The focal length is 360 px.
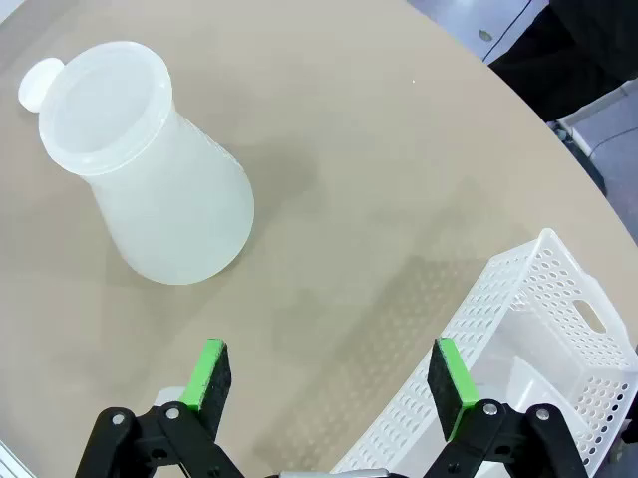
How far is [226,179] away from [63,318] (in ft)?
0.580

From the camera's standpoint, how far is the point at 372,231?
0.917ft

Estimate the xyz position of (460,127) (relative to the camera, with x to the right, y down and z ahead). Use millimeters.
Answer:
(130, -109, 309)

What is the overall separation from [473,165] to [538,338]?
17.7 centimetres

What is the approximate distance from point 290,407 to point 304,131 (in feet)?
0.705

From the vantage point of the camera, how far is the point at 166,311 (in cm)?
24.4

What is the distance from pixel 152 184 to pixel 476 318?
226 millimetres

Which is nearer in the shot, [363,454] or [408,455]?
[363,454]

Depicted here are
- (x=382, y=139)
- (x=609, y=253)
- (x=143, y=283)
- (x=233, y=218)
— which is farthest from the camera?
(x=609, y=253)

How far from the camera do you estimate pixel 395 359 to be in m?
0.269

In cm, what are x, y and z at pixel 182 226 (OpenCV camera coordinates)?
(-6.7, -0.9, 16.8)

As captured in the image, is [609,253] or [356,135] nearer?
[356,135]

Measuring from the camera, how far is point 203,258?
0.216 meters

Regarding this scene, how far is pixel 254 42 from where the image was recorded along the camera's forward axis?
11.19 inches

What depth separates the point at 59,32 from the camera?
252 mm

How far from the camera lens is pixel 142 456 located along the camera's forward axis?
0.083m

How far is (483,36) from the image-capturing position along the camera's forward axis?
4.834ft

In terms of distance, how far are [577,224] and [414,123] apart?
21.7 centimetres

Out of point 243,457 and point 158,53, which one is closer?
point 243,457

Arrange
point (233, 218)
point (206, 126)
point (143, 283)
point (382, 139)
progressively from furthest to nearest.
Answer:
point (382, 139) → point (206, 126) → point (143, 283) → point (233, 218)

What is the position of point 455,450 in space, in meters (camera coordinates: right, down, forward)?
(0.035, 0.053, 0.078)

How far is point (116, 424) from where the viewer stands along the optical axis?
0.265 feet

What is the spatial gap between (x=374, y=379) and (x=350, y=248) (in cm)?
10.4
